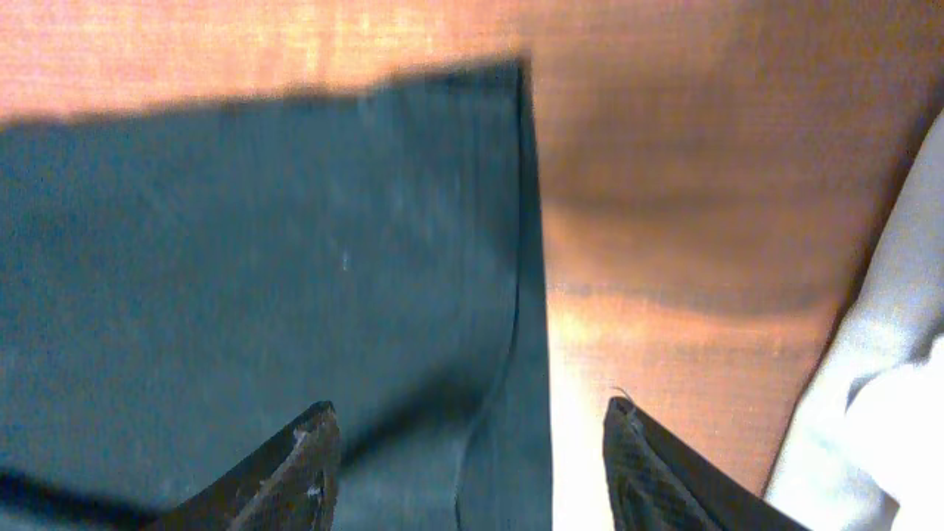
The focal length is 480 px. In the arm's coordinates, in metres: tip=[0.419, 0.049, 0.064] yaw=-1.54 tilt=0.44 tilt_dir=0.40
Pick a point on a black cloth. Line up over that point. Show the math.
Black cloth: pixel (270, 252)
Going straight down, the gripper lands at: (504, 358)
Offset right in the image ≈ -0.089 m
Offset up in the image ≈ 0.037 m
Image right, in the arm's axes = (cos(yaw), sin(yaw)) = (cos(-1.54), sin(-1.54)) = (0.031, -1.000)
Image up, in the arm's axes = (-sin(yaw), cos(yaw)) = (1.000, 0.031)
Move = offset right × image right + offset up × image up = -0.089 × (0.031, -1.000) + 0.037 × (1.000, 0.031) = (0.034, 0.090) m
New position = tip + move = (0.419, 0.049) + (0.034, 0.090) = (0.453, 0.139) m
Length of the move = √(0.034² + 0.090²) = 0.096 m
Already lined up (within 0.02 m)? 0.096 ≥ 0.02, so no
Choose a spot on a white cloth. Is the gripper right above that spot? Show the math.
White cloth: pixel (860, 462)
Going straight down, the gripper lands at: (504, 358)
Offset right in the image ≈ 0.107 m
Offset up in the image ≈ -0.024 m
Image right, in the arm's axes = (cos(yaw), sin(yaw)) = (cos(-1.54), sin(-1.54)) = (0.031, -1.000)
Image up, in the arm's axes = (-sin(yaw), cos(yaw)) = (1.000, 0.031)
Move = offset right × image right + offset up × image up = 0.107 × (0.031, -1.000) + (-0.024) × (1.000, 0.031) = (-0.021, -0.108) m
New position = tip + move = (0.419, 0.049) + (-0.021, -0.108) = (0.398, -0.059) m
Length of the move = √((-0.021)² + (-0.108)²) = 0.110 m
Lined up (within 0.02 m)? 0.110 ≥ 0.02, so no
